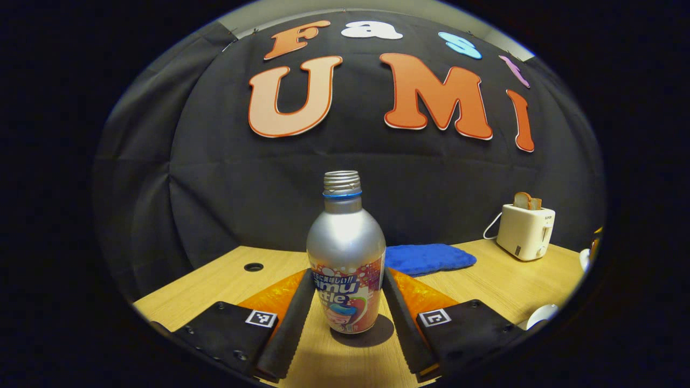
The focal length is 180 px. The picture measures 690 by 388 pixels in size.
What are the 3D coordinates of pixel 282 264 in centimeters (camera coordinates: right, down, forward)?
(-16.4, 20.0, 39.8)

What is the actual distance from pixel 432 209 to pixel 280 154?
450 millimetres

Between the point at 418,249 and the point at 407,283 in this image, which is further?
the point at 418,249

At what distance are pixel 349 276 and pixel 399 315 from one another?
44mm

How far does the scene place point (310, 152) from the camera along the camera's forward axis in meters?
0.410

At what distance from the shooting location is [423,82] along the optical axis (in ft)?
1.143

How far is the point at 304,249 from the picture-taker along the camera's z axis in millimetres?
482

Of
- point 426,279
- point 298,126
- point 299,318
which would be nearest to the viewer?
point 299,318

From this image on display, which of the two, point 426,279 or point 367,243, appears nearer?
point 367,243

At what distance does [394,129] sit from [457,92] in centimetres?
28.7

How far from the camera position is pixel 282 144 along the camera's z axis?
40.8cm

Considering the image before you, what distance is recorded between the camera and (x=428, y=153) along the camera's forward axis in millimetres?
406

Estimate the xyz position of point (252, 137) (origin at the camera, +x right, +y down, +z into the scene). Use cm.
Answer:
(-26.1, -19.0, 40.8)

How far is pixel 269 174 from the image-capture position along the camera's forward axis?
1.402ft

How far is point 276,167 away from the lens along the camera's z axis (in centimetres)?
42.3

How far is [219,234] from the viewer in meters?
0.468

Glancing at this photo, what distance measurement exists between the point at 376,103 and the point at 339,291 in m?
0.448

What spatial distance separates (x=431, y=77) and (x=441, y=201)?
1.398ft

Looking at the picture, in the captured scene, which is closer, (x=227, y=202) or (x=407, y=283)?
(x=407, y=283)

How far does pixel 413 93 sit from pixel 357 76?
0.526 ft

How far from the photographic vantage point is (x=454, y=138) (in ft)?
1.297

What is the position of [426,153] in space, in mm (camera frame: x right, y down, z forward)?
(213, -131, 406)

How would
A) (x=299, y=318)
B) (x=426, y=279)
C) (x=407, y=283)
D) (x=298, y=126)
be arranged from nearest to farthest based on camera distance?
(x=299, y=318)
(x=407, y=283)
(x=426, y=279)
(x=298, y=126)
